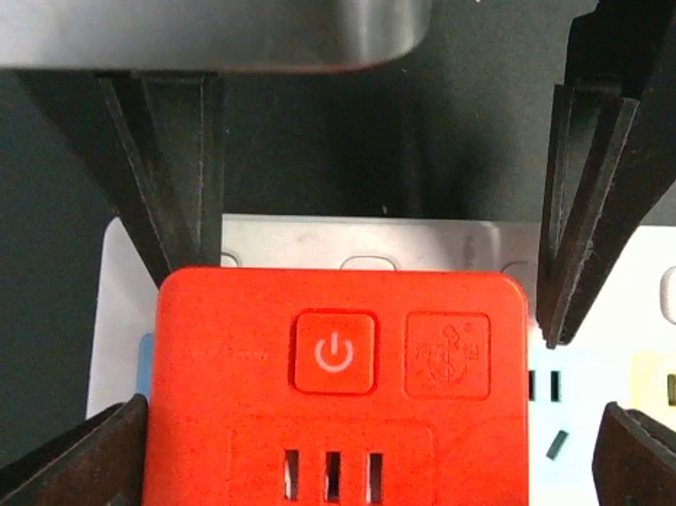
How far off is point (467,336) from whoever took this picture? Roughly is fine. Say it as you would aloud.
Three inches
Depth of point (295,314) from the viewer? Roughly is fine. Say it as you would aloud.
Three inches
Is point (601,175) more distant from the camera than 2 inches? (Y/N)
Y
